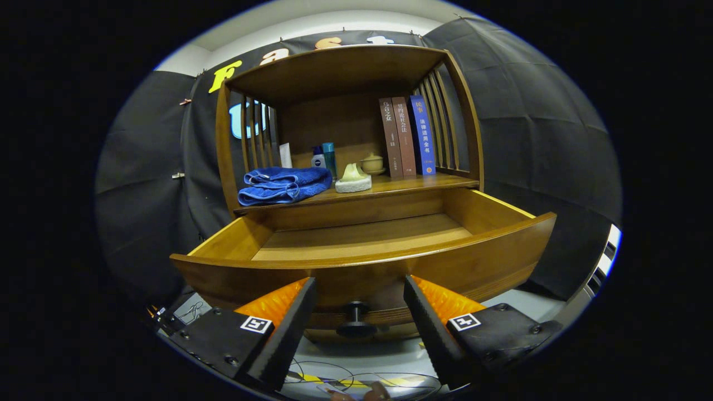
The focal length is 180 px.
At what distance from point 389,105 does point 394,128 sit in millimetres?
83

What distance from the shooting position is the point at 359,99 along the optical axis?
571 mm

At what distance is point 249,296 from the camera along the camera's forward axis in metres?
0.148

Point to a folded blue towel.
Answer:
(284, 185)

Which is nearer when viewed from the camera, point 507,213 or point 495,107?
point 507,213

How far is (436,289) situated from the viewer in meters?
0.109

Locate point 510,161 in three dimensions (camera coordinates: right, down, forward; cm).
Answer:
(72.2, -25.6, 62.4)

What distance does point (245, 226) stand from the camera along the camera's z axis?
13.37 inches

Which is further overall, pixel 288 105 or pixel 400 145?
pixel 288 105

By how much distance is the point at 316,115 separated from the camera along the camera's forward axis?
590mm

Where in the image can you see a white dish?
(353, 178)

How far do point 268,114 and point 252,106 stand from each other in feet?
0.367

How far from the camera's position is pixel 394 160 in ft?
1.585

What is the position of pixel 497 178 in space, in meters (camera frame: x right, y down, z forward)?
(0.702, -0.174, 0.727)

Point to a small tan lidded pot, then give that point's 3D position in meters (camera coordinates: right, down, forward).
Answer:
(372, 163), at (0.037, -0.158, 0.546)

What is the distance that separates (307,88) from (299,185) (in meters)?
0.406

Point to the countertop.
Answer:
[423,182]

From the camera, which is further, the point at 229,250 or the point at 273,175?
the point at 273,175

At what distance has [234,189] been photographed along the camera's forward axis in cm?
33.3

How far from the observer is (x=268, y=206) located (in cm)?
32.7

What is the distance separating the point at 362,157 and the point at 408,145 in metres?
0.214
